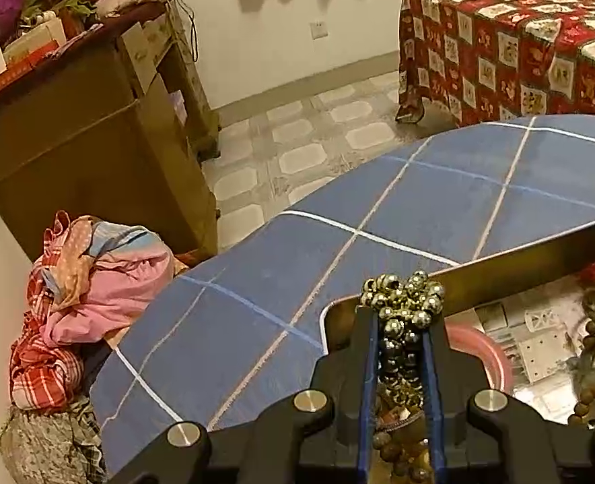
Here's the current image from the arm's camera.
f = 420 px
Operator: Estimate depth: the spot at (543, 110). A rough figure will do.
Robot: 70 centimetres
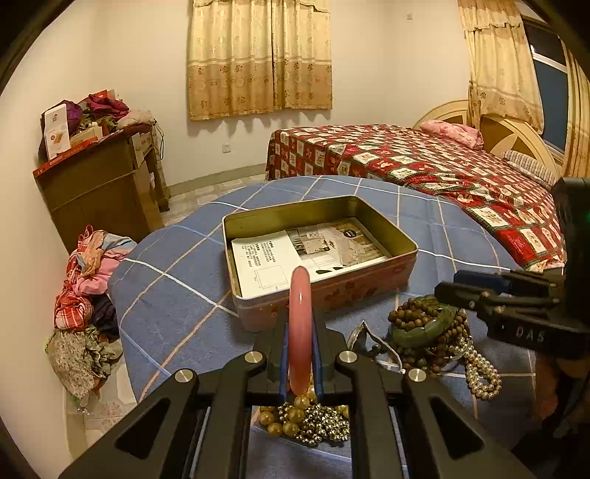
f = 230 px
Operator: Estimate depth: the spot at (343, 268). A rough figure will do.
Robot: 27 centimetres
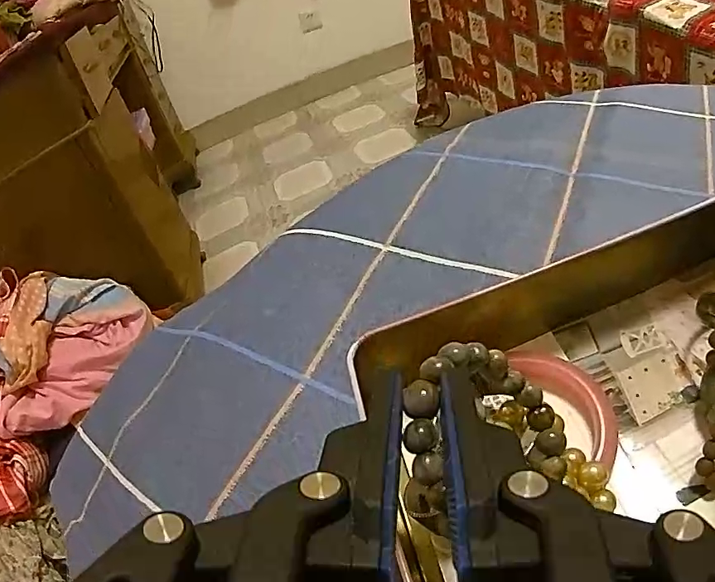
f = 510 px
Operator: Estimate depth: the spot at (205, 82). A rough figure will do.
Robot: 199 centimetres
